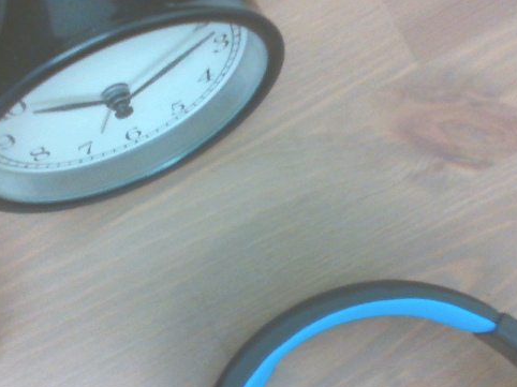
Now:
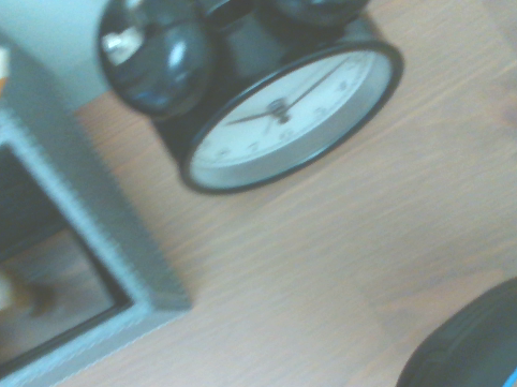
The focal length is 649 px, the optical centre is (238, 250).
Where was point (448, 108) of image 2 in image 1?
[335, 116]
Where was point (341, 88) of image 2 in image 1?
[205, 78]
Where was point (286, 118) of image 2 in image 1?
[130, 111]
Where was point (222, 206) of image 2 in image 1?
[44, 226]
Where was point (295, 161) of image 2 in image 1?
[143, 171]
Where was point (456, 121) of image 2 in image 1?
[343, 132]
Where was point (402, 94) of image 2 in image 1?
[280, 95]
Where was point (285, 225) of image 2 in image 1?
[130, 254]
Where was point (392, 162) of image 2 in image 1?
[266, 178]
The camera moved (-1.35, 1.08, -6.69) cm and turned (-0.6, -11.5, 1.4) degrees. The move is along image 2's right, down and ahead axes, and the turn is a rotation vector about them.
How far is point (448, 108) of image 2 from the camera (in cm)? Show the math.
In image 1: (335, 116)
Lens distortion: small
Corrected for the turn = (335, 116) rotated by (0.6, 11.5, -1.4) degrees = (471, 98)
Shift in x = 471 - 448 = 23 px
Pixels from centre = 471 - 238 = 233 px
Depth = (focal length * move right - pixels from centre * move ahead) / shift = (649 * (-1.35) - 233 * (-6.69)) / 23 = (-876.15 - (-1558.77)) / 23 = 682.62 / 23 = 29.7 cm
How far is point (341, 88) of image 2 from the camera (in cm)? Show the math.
In image 1: (205, 78)
Lens distortion: small
Corrected for the turn = (205, 78) rotated by (0.6, 11.5, -1.4) degrees = (332, 68)
Shift in y = 68 - 88 = -20 px
Pixels from centre = 68 - 250 = -182 px
Depth = (focal length * move down - pixels from centre * move ahead) / shift = (649 * 1.08 - (-182) * (-6.69)) / (-20) = (700.92 - 1217.58) / (-20) = -516.66 / (-20) = 25.8 cm
